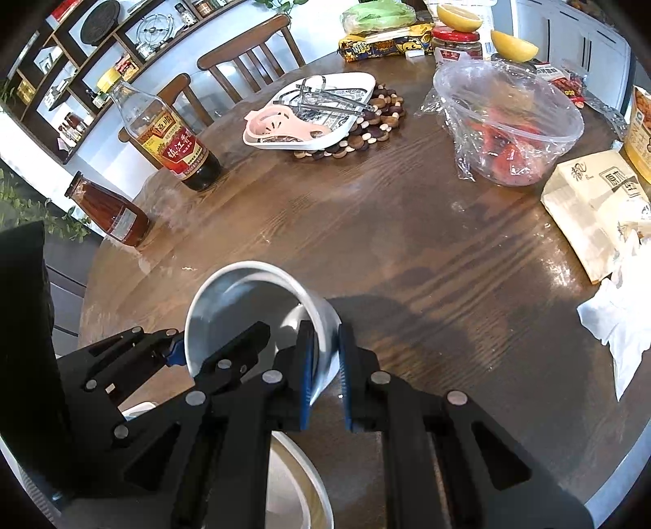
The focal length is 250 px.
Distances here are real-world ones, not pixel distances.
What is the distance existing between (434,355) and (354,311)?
0.068 meters

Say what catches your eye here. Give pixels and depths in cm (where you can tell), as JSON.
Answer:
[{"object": "sauce bottle", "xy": [110, 212]}, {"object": "vinegar bottle", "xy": [171, 147], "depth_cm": 25.4}]

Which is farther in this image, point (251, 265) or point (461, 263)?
point (461, 263)

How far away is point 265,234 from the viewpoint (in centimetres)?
24.8

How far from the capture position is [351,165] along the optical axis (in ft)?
0.808

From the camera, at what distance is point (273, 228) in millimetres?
247

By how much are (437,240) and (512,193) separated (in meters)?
0.091

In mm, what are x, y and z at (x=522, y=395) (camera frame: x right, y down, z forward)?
(133, 88, 113)

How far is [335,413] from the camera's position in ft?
0.513

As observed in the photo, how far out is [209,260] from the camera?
26.4cm

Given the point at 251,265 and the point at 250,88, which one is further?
the point at 250,88

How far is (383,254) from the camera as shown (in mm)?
194

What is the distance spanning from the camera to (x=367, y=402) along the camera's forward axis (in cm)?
7.1

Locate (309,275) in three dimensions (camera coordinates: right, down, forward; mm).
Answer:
(-14, 7, 210)

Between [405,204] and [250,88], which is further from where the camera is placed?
[250,88]

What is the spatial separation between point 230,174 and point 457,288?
31.8 cm

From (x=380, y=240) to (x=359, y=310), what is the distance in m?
0.060

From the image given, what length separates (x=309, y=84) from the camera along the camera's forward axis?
252 mm
